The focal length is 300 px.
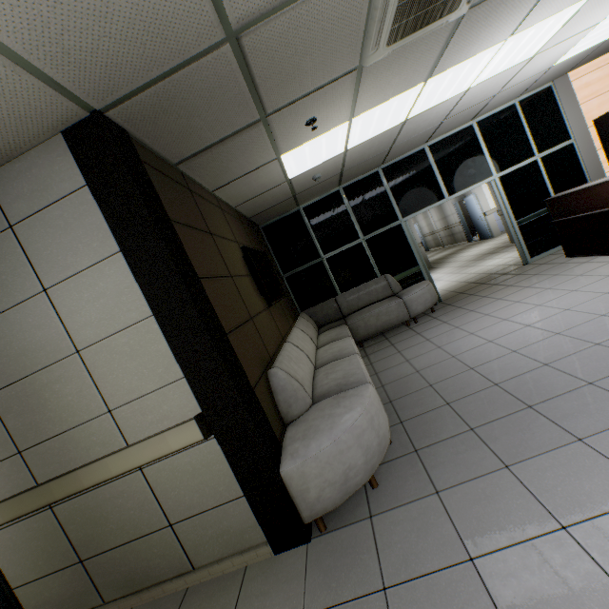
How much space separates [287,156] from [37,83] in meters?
2.75

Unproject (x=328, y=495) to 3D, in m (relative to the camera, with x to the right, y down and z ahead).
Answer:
(0.17, 1.37, 2.19)

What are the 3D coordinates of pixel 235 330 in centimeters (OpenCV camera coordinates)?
(-61, 23, 269)

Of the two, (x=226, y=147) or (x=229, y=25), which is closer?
(x=229, y=25)

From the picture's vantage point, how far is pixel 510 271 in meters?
6.70

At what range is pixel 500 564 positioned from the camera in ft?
5.09

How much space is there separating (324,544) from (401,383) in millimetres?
2240

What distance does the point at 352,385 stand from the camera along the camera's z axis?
9.76 feet

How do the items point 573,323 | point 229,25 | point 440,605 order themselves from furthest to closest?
point 573,323, point 229,25, point 440,605

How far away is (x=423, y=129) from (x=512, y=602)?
625 centimetres

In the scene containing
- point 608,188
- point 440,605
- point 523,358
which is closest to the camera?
point 440,605

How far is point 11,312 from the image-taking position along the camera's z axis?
2188 millimetres

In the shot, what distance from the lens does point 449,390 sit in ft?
10.8

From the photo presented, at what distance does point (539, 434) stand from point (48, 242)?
12.3 ft

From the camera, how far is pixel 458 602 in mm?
1480

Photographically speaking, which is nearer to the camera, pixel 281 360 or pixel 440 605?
pixel 440 605

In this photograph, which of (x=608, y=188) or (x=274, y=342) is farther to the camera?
(x=608, y=188)

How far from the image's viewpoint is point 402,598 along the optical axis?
1607 mm

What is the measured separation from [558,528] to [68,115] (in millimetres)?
3680

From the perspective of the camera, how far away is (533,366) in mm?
3025

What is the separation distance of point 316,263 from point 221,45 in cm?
517

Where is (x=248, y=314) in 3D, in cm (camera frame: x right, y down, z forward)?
(-60, 11, 327)

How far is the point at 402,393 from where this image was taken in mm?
3674
